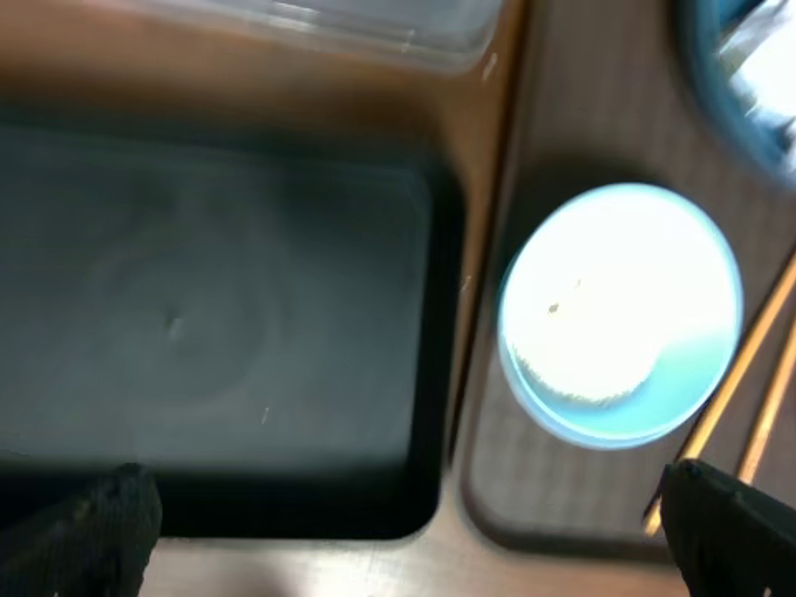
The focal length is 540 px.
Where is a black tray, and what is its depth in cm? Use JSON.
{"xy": [171, 307], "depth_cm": 26.5}
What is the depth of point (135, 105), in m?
0.258
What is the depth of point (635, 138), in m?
0.295
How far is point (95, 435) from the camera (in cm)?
26.4
